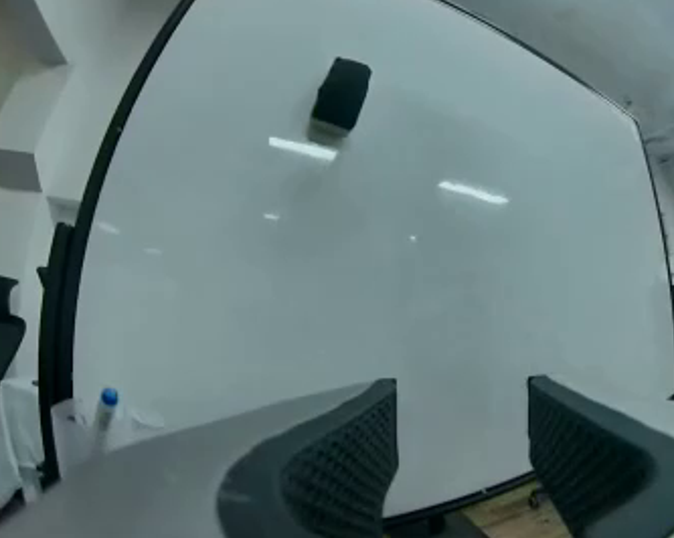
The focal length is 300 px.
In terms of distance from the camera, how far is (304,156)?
0.386 m

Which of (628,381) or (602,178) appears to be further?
(602,178)

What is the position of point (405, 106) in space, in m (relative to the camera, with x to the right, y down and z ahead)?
(0.092, -0.252, 0.428)

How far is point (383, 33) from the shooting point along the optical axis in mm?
439

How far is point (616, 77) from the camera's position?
1799mm

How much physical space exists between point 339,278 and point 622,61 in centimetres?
343.3

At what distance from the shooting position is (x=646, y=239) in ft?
1.598

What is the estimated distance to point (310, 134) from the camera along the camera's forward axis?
1.283 feet

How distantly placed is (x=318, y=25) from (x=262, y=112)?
191 millimetres

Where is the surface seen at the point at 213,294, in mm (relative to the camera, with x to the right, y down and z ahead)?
(-133, 28, 348)

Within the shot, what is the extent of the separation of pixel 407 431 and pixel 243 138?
0.412m

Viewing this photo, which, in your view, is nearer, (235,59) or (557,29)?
(235,59)

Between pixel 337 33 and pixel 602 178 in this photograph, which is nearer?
pixel 337 33

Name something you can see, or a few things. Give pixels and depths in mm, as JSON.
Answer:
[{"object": "large white whiteboard", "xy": [373, 243], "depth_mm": 390}, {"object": "small black block", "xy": [343, 98], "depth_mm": 366}]

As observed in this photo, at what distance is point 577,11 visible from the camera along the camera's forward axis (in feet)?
4.526

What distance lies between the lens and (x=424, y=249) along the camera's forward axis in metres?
0.403

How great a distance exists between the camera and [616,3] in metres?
1.152

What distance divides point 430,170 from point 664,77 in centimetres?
367.2
